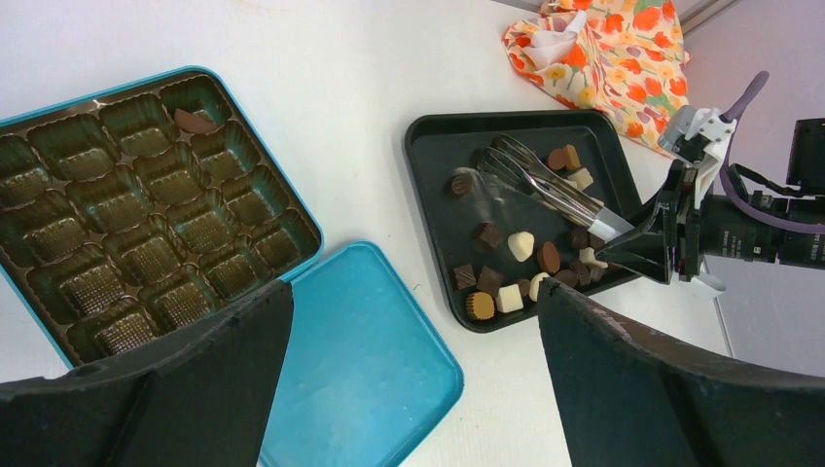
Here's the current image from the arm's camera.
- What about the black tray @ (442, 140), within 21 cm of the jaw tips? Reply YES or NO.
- NO
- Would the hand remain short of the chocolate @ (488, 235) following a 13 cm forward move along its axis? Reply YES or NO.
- YES
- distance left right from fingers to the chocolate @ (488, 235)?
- 8.0 cm right
